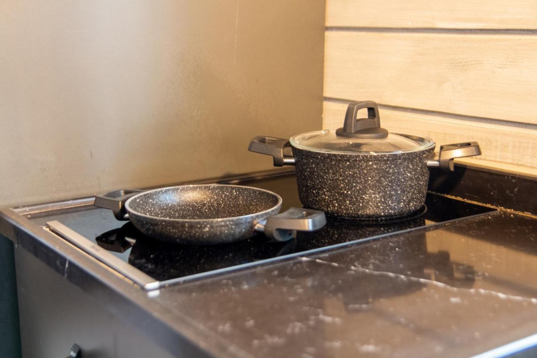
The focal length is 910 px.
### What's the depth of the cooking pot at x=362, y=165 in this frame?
about 4.5 ft

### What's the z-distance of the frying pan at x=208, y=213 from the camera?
about 4.7 ft

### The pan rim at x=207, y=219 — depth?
about 4.1 ft

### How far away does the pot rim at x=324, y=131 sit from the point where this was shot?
about 5.1 ft

